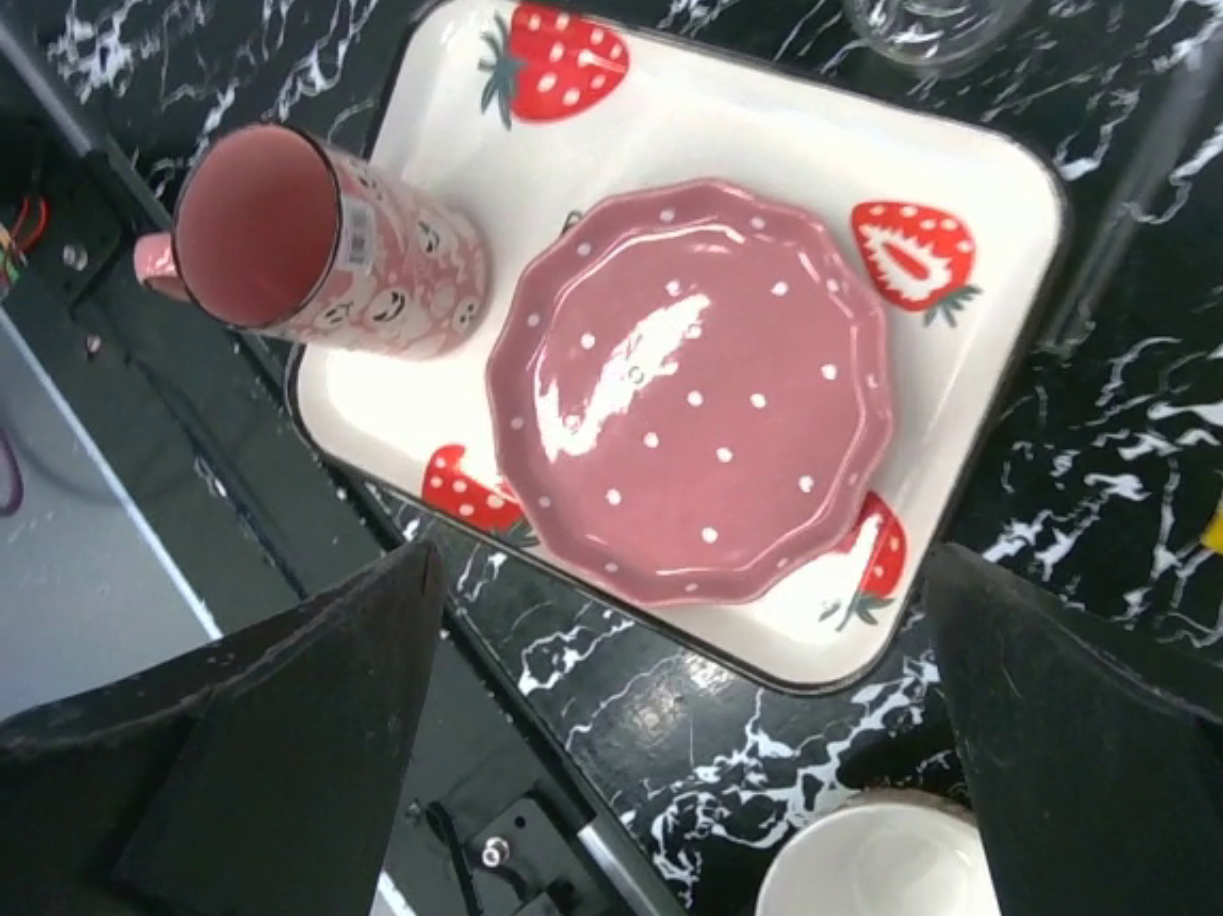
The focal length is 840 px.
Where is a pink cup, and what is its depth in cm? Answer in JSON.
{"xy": [295, 243], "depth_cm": 33.5}
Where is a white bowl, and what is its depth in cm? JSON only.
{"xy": [887, 876], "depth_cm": 36.1}
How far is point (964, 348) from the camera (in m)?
0.367
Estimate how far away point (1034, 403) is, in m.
0.364
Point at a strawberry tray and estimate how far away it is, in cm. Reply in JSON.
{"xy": [527, 111], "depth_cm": 43.2}
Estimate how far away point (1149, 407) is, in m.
0.351
